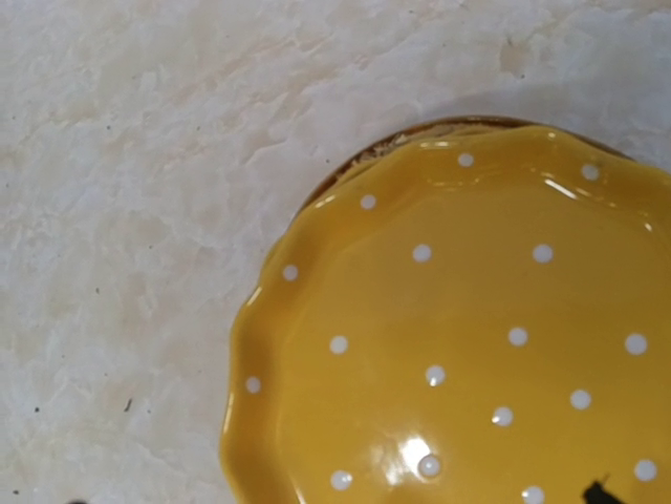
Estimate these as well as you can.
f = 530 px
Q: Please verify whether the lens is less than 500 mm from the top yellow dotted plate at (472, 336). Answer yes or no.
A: yes
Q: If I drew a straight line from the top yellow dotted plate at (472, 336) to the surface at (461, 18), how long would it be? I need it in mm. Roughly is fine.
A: 168 mm
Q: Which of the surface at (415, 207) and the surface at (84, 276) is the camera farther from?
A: the surface at (84, 276)
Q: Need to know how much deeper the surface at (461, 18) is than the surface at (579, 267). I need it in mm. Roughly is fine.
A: 79 mm
